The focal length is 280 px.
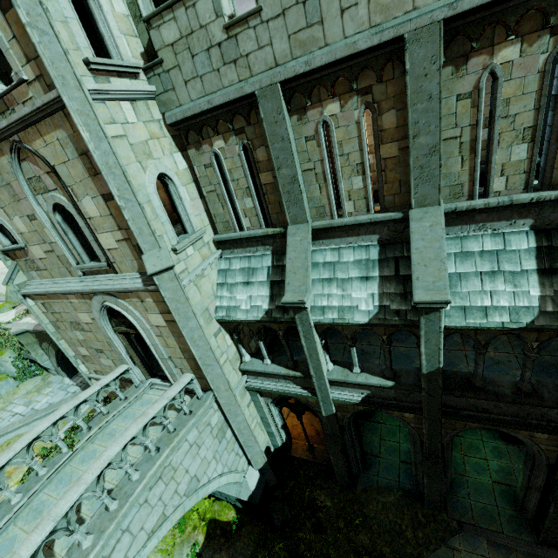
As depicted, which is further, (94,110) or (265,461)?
(265,461)

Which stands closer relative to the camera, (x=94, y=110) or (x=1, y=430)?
(x=94, y=110)

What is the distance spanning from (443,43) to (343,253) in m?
4.68

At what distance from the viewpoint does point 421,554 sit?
9445 mm

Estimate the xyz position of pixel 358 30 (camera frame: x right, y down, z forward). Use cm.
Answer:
(154, -482, 540)

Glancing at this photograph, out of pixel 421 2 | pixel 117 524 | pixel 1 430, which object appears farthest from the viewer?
pixel 1 430

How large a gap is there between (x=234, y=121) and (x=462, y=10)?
16.5 feet

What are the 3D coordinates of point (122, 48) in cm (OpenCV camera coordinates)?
(-377, -555, 671)

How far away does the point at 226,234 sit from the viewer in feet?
30.3

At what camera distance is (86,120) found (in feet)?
19.3

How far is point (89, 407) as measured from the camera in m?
16.7

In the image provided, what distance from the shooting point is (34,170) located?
7441 millimetres

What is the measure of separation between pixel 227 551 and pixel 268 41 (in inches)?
643

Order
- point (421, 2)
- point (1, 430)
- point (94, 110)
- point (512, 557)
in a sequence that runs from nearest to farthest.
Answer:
point (421, 2) < point (94, 110) < point (512, 557) < point (1, 430)

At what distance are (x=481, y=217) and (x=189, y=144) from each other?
309 inches

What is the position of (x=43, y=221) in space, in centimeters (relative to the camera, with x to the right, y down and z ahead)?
(-698, -169, 826)

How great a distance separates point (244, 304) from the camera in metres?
8.97

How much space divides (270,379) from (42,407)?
18914mm

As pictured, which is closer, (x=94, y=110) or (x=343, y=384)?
(x=94, y=110)

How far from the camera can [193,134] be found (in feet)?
25.9

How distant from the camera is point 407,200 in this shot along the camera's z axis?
6.83m

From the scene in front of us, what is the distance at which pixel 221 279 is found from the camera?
9.53 metres

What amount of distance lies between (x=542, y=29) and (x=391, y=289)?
534cm
